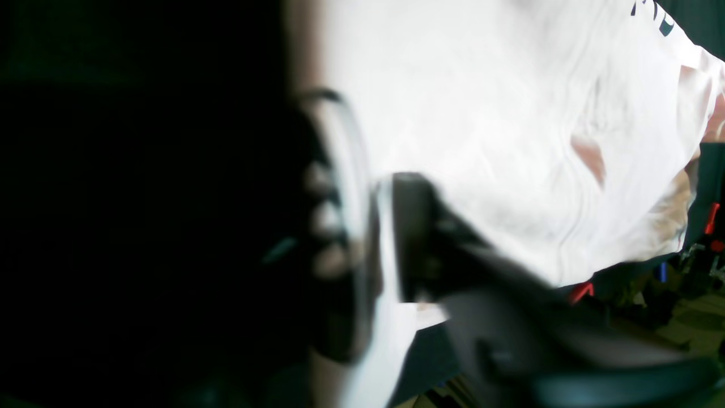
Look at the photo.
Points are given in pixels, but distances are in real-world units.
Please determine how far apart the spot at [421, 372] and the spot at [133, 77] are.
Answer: Roughly 20 cm
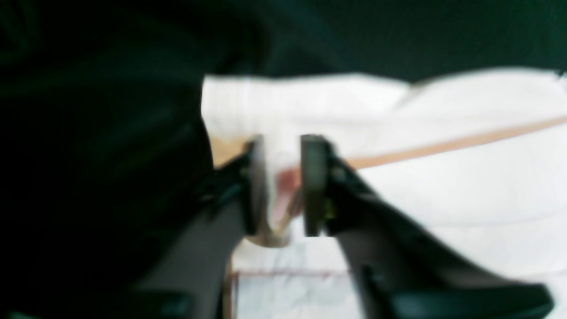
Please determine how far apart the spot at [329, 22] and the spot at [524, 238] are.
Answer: Roughly 18 cm
